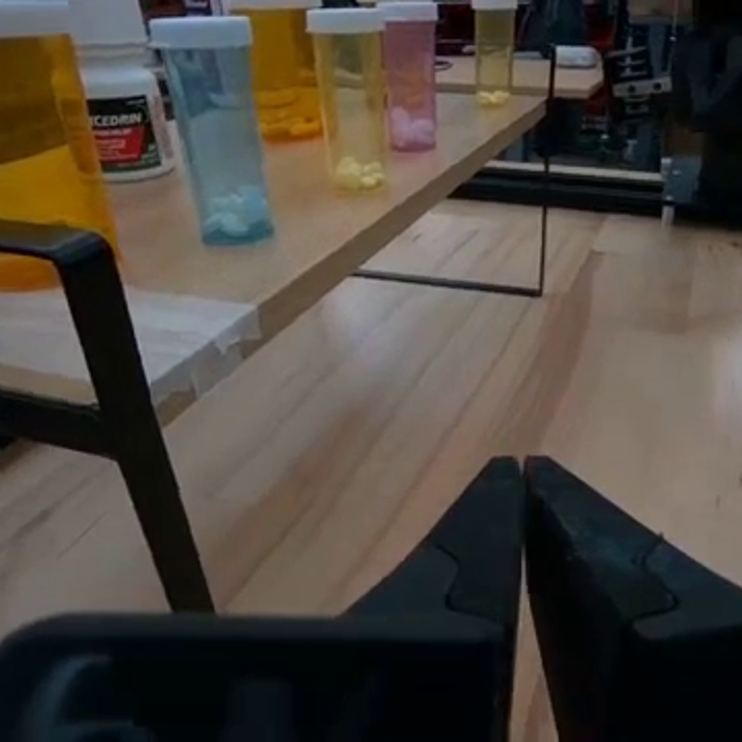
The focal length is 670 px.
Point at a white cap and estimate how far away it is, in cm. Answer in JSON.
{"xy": [196, 31], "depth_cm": 17.9}
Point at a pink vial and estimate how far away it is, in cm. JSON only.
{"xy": [411, 102], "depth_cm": 30.7}
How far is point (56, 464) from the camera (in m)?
0.349
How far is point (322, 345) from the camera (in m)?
0.462
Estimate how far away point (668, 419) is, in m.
0.384
